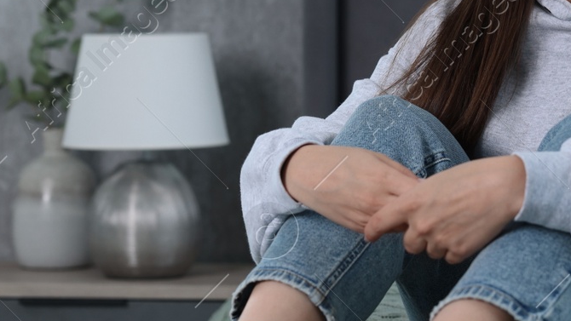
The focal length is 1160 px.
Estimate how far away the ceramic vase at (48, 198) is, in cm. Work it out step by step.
Endpoints: (59, 128), (47, 268)
Actual size ≈ 28.4 cm
Apparent size = √((59 - 47)² + (268 - 128)²) = 141 px
Depth = focal length · actual size / apparent size = 1160 · 28.4 / 141 = 233.6 cm
